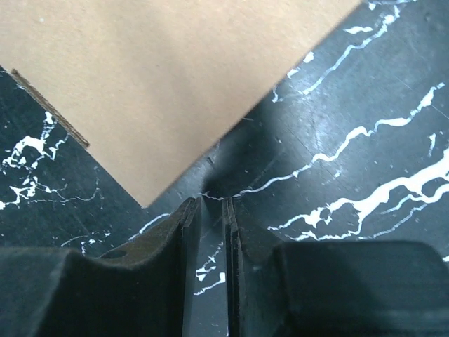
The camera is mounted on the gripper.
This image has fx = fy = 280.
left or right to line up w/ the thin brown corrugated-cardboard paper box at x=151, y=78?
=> left
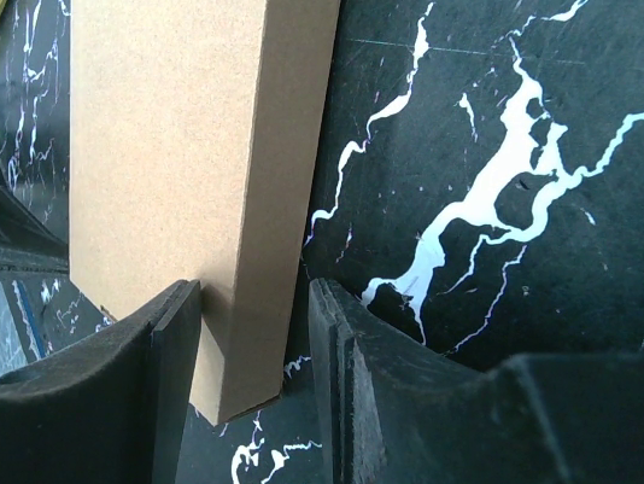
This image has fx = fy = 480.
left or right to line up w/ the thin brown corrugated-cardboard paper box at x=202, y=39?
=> left
